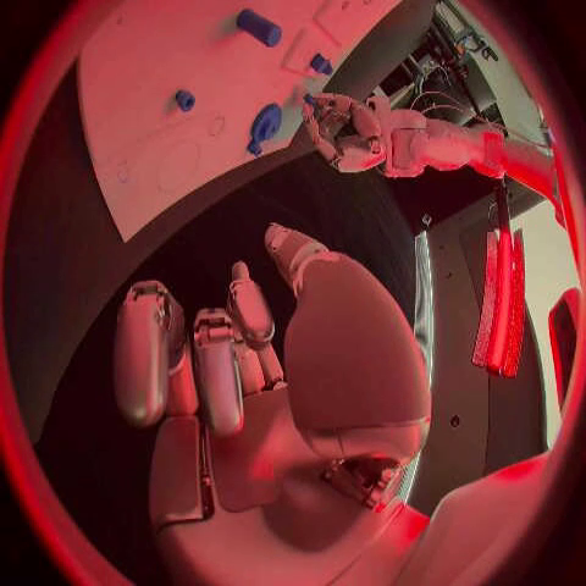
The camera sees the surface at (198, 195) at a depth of 264 millimeters.
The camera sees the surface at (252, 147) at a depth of 236 millimeters.
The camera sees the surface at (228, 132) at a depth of 176 millimeters.
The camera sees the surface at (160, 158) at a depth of 118 millimeters.
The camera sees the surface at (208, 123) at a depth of 137 millimeters.
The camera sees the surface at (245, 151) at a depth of 247 millimeters.
